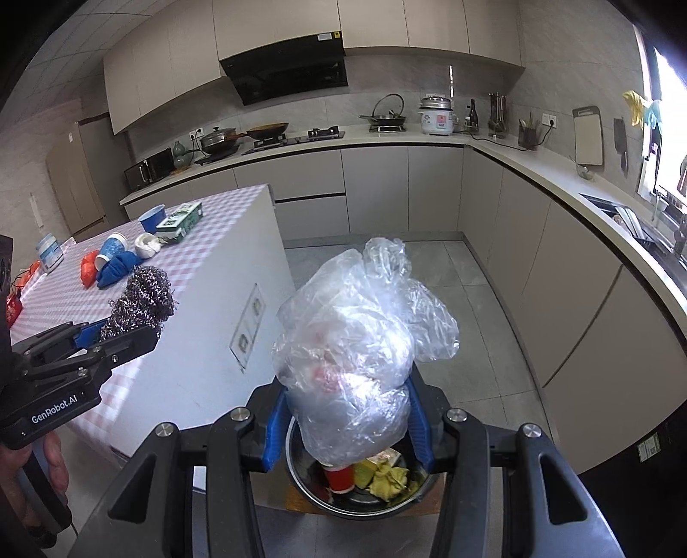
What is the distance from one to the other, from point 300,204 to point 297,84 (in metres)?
0.995

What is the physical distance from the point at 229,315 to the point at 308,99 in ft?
6.509

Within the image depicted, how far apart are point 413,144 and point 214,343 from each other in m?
1.601

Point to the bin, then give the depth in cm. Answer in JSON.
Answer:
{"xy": [300, 485], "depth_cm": 28.2}

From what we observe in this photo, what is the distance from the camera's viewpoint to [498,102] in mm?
1352

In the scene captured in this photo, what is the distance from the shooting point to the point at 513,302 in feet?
3.770

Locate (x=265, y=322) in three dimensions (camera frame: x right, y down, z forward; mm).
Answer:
(-195, 63, 612)

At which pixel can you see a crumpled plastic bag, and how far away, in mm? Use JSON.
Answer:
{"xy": [360, 351], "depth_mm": 92}

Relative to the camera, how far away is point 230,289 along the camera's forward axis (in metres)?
0.449

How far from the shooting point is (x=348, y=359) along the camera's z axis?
0.301ft

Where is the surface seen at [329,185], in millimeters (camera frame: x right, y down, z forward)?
(-109, -737, 1639)

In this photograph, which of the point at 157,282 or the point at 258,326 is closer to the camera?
the point at 157,282

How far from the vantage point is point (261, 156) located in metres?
1.510

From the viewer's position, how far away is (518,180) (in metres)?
0.930

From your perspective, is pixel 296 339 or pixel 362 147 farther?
pixel 362 147

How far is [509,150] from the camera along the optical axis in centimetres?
115.0

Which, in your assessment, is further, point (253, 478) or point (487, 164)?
point (487, 164)

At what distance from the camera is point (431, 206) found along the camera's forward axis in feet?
5.574

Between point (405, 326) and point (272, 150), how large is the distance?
5.793 feet
